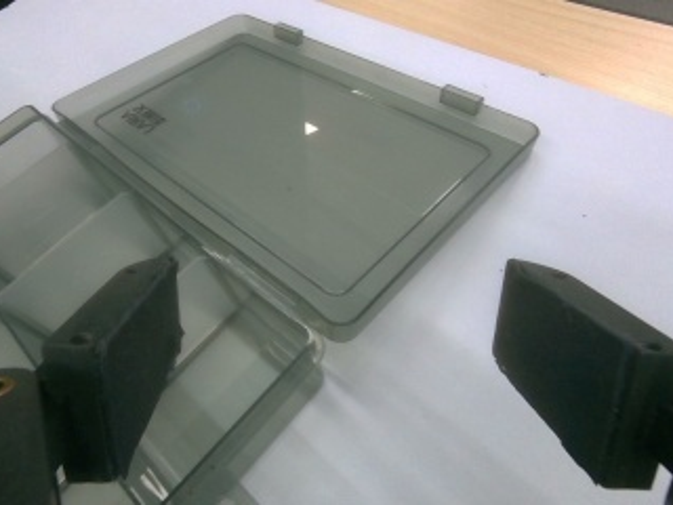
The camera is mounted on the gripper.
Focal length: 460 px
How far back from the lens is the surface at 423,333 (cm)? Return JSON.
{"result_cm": 17.5}

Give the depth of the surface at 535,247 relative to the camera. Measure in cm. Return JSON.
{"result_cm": 18.9}

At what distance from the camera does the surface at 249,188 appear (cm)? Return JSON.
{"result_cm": 22.1}

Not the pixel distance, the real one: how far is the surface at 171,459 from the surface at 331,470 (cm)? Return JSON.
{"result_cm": 5.7}

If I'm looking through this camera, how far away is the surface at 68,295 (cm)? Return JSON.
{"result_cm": 17.2}

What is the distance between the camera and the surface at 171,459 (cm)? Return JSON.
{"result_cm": 15.7}

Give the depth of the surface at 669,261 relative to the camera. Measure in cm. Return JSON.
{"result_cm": 18.0}

